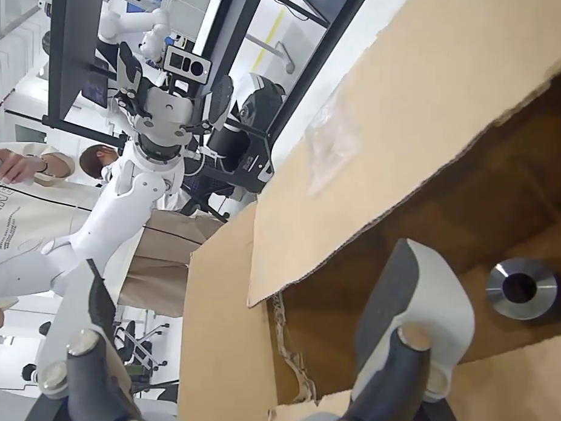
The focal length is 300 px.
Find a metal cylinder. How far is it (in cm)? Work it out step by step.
Pixel: (521, 289)
Endpoints: (517, 320), (527, 259)
Apparent size = sqrt((527 - 517)**2 + (320 - 259)**2) = 62 px
Physical size ~ 3.9 cm
Depth = focal length * physical size / apparent size = 300 * 3.9 / 62 = 18.9 cm
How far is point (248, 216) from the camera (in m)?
0.29
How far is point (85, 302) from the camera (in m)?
0.09
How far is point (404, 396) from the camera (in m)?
0.06
